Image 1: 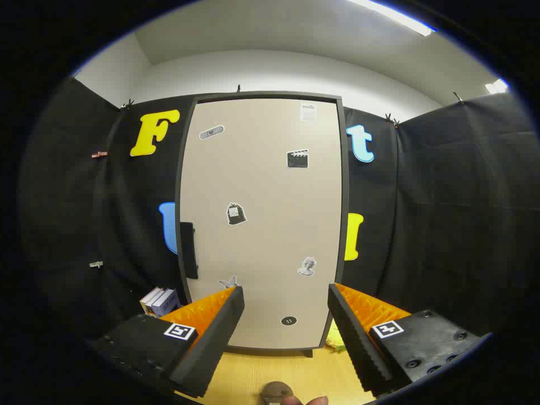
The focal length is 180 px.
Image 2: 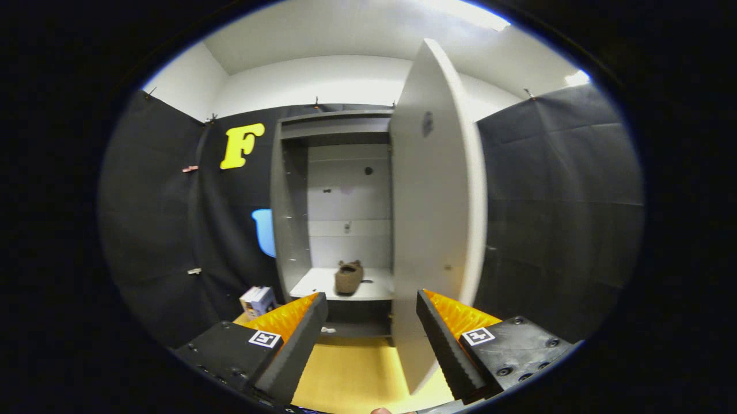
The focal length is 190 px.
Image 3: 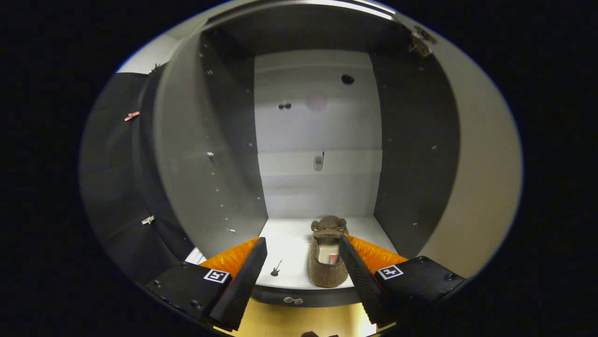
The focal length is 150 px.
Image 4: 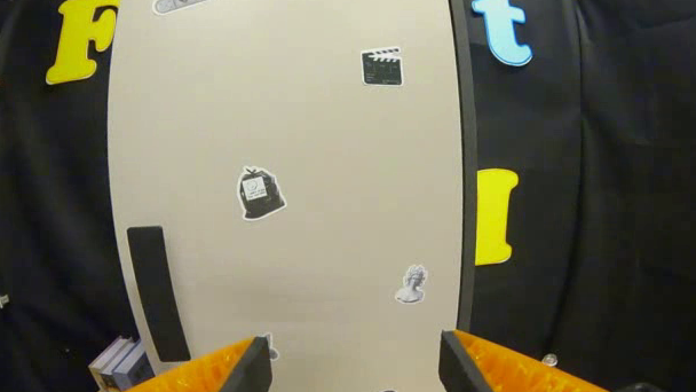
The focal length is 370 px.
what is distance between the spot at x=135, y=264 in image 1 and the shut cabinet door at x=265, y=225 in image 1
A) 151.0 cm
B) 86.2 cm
B

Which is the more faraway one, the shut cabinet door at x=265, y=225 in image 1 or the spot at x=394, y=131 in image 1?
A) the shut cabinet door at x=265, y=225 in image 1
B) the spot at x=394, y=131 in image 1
B

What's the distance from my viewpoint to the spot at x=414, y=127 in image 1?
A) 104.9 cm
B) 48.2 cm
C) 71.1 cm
C

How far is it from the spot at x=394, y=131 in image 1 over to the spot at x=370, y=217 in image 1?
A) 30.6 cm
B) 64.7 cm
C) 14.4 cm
B

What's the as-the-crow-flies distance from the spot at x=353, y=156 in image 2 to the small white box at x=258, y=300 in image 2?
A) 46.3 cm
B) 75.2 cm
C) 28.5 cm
B

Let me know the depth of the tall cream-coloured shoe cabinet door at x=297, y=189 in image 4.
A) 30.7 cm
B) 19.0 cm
A

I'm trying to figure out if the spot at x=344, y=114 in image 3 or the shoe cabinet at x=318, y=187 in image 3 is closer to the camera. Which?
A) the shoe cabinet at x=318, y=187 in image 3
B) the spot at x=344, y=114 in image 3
B

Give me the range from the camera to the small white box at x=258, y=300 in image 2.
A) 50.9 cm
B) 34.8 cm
A

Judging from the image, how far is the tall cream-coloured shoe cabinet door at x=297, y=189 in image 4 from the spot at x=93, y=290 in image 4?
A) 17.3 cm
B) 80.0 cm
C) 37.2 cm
B

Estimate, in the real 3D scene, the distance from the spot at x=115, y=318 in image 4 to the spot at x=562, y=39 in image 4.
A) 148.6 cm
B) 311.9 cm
A

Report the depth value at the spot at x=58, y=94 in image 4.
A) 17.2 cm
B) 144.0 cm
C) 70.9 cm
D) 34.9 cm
C

